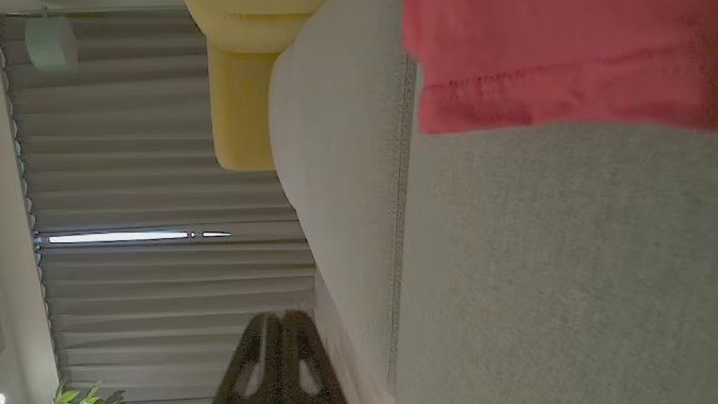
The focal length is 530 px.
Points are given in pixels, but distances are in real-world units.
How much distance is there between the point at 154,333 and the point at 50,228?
1087 mm

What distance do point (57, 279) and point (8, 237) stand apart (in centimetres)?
44.9

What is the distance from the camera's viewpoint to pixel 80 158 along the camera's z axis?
3.480 m

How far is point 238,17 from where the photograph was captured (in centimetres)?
157.7

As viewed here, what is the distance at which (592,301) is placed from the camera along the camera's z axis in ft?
0.610

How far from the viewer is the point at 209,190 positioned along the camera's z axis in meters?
3.713

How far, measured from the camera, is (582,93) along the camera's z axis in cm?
15.3

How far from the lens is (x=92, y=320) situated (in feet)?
12.189

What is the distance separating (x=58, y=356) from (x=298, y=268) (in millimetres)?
1997

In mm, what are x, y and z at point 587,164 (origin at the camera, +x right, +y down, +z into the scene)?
(74, -11, 193)

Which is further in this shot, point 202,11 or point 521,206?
point 202,11

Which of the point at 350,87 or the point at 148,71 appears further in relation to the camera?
the point at 148,71

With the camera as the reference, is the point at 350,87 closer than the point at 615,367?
No

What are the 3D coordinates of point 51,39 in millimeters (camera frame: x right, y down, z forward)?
(-1697, -912, 2867)

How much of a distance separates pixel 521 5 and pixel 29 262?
410.4cm

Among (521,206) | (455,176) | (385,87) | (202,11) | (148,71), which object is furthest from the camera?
(148,71)

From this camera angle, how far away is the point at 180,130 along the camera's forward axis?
3.590 m

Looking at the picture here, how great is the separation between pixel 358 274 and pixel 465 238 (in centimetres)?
40.8

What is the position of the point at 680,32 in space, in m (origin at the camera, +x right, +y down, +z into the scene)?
(0.064, -0.034, 0.123)

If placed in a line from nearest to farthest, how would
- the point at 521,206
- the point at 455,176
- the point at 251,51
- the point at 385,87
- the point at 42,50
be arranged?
1. the point at 521,206
2. the point at 455,176
3. the point at 385,87
4. the point at 251,51
5. the point at 42,50

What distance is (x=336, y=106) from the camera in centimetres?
79.1

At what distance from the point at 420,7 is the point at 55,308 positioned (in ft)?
13.791

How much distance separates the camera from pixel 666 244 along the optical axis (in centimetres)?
15.9
